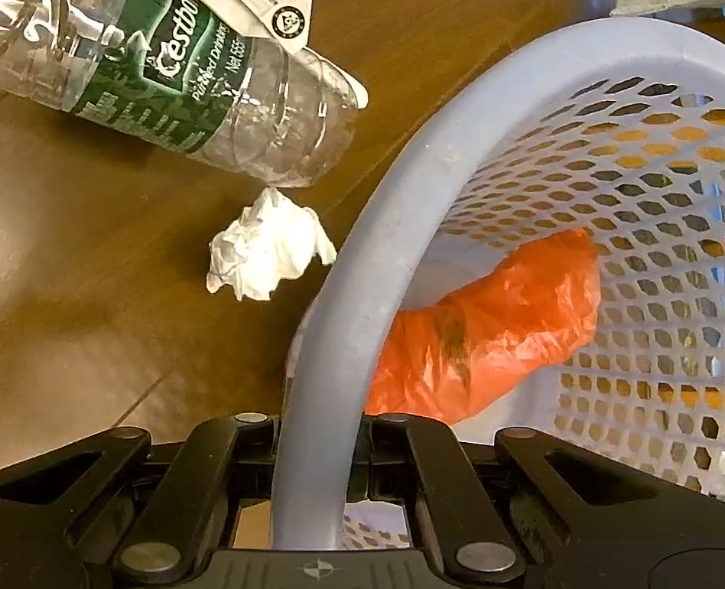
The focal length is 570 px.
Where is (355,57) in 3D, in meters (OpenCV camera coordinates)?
(-0.002, -0.128, 0.292)

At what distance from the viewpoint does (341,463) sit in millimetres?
86

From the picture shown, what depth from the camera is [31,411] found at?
208mm

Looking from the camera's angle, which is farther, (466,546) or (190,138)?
(190,138)

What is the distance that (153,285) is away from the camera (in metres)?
0.24

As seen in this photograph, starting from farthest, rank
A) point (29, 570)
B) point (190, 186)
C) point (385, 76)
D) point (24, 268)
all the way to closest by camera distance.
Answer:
point (385, 76)
point (190, 186)
point (24, 268)
point (29, 570)

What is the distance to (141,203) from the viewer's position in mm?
237

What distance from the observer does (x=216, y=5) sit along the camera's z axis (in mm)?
184

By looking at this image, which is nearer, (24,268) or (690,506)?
(690,506)

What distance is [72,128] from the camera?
0.694 feet

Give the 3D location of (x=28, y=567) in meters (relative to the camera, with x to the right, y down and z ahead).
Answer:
(-0.036, 0.031, 0.050)

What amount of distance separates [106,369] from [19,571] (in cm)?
19.7

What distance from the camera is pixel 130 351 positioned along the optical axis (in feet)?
0.78

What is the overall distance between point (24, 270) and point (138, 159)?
0.230ft

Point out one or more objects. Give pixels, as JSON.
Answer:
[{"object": "basket", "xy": [610, 48]}]

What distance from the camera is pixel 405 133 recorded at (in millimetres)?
321

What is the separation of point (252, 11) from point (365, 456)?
16.4 cm

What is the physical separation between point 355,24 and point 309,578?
0.977 feet
